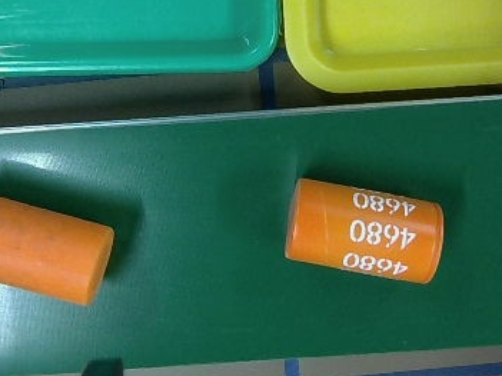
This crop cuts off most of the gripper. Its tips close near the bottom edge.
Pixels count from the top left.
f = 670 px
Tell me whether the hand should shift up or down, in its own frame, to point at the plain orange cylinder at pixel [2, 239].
down

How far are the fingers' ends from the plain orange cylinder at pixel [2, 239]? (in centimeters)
roughly 26.9 centimeters

